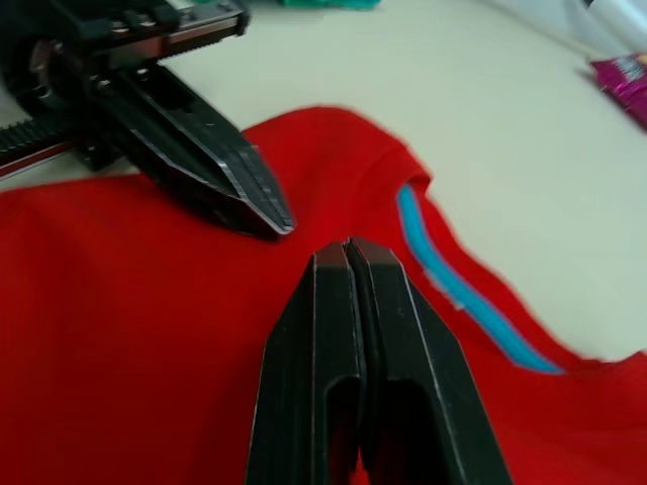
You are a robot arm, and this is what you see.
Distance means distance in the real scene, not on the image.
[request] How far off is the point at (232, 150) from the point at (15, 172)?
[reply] 77 millimeters
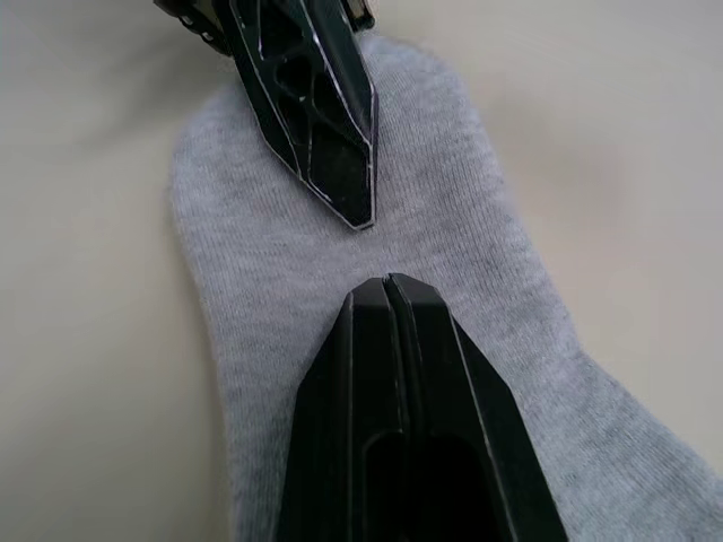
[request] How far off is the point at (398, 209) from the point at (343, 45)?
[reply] 42 millimeters
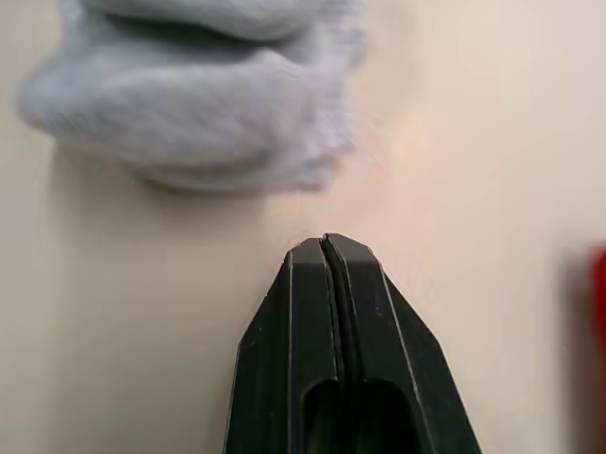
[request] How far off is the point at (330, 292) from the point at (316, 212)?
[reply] 50 millimeters
